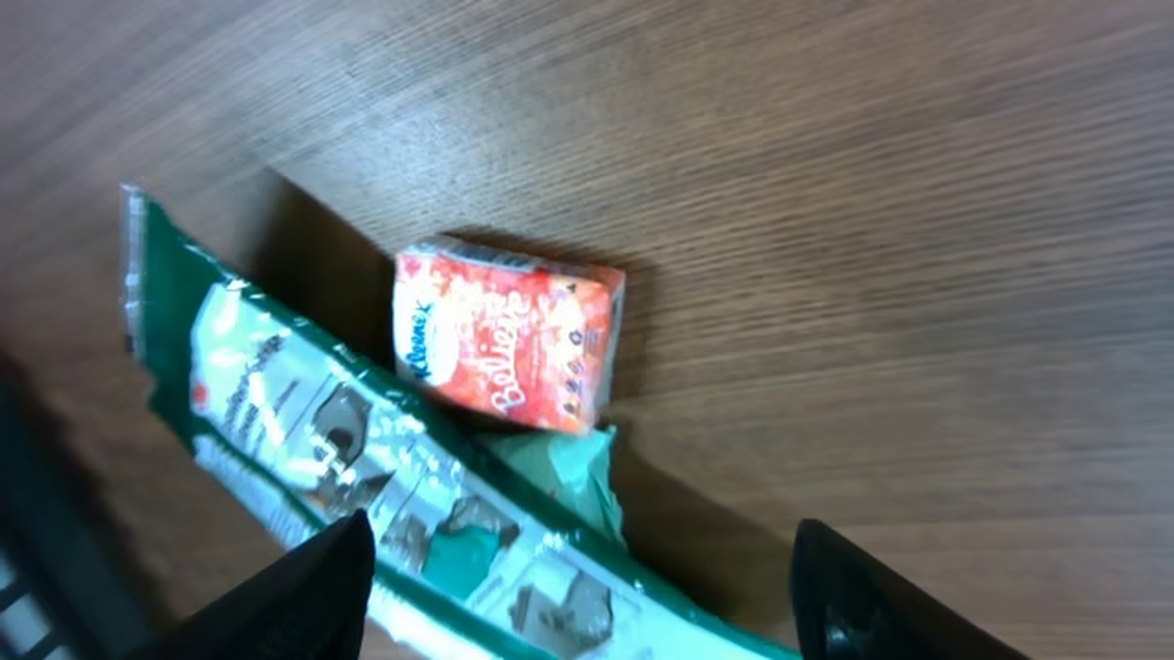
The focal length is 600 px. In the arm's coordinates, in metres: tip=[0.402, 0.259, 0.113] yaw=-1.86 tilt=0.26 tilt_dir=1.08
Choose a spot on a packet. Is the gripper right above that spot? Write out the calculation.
Packet: pixel (503, 314)
Spot straight below the gripper: (673, 306)
Offset right in the picture ≈ -0.051 m
Offset up in the picture ≈ 0.000 m
Picture right, in the arm's axes = (cos(yaw), sin(yaw)) = (cos(-1.86), sin(-1.86)) = (-0.285, -0.958)
Picture up, in the arm's axes = (-sin(yaw), cos(yaw)) = (0.958, -0.285)
Move = offset right × picture right + offset up × picture up = -0.051 × (-0.285, -0.958) + 0.000 × (0.958, -0.285) = (0.015, 0.049) m
New position = tip + move = (0.402, 0.259) + (0.015, 0.049) = (0.417, 0.308) m
Length of the move = √(0.015² + 0.049²) = 0.051 m
Lined up (within 0.02 m)? 0.051 ≥ 0.02, so no
